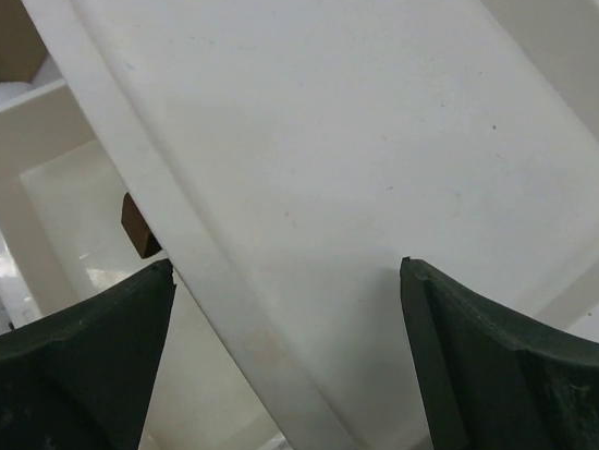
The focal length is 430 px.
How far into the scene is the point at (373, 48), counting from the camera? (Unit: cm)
18.2 cm

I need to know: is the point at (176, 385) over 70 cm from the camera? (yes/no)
no

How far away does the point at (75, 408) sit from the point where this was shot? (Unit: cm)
8.4 cm

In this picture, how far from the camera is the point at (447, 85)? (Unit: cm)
18.2 cm

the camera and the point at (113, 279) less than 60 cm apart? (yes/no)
yes

